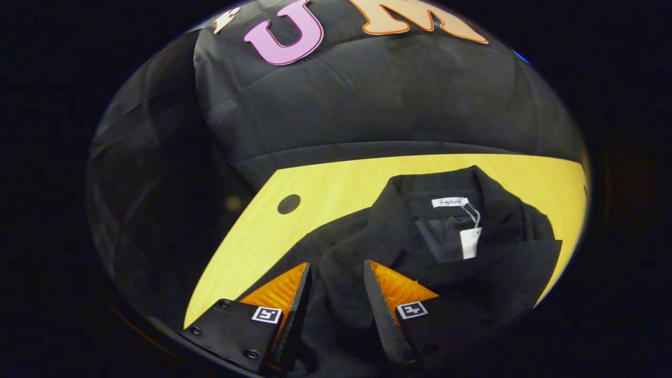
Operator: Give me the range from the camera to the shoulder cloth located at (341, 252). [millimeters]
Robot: Roughly 186mm.
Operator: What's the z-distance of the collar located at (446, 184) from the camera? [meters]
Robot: It's roughly 0.206m from the lens.
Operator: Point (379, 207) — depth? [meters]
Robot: Depth: 0.219m.
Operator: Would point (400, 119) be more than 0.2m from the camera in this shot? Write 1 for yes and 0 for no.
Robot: 1
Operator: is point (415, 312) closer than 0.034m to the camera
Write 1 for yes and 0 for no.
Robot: 0
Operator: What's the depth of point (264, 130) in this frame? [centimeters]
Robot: 51.4cm from the camera.
